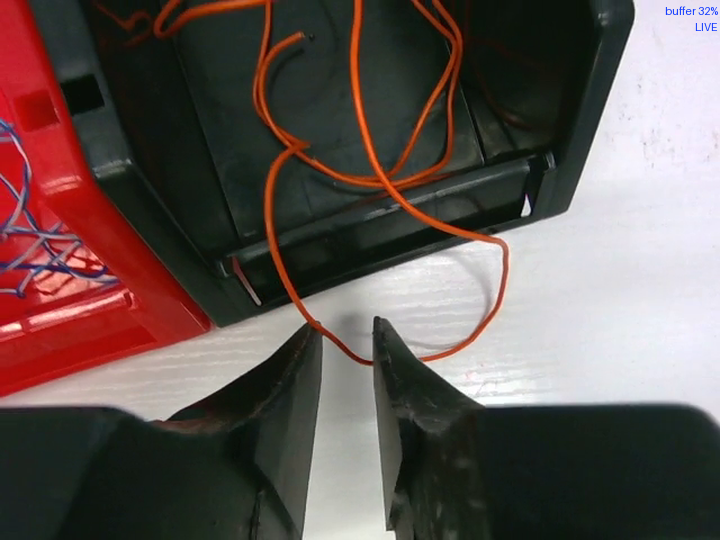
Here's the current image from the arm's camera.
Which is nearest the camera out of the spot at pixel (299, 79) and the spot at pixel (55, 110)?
spot at pixel (55, 110)
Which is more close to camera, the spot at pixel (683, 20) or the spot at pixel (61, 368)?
spot at pixel (61, 368)
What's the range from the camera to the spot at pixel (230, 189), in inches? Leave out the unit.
6.2
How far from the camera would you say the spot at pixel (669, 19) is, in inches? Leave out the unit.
7.0
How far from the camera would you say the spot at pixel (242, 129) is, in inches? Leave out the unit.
6.2
